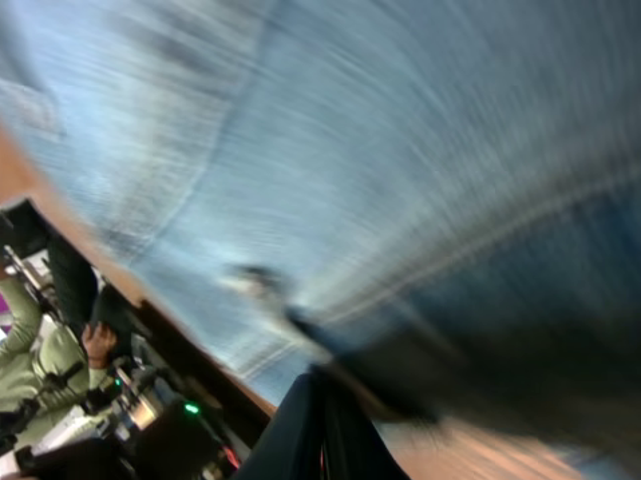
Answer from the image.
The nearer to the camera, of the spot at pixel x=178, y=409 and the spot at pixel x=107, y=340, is the spot at pixel x=178, y=409.
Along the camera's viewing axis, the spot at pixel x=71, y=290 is 6.4 feet out.
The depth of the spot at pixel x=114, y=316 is 5.7 feet.
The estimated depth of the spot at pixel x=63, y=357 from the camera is 6.1 feet.
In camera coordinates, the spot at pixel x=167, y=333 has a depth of 1.4 feet.
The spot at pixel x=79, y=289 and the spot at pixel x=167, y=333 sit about 5.8 feet from each other.
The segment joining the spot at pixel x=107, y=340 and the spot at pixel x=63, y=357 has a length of 1.1 feet.
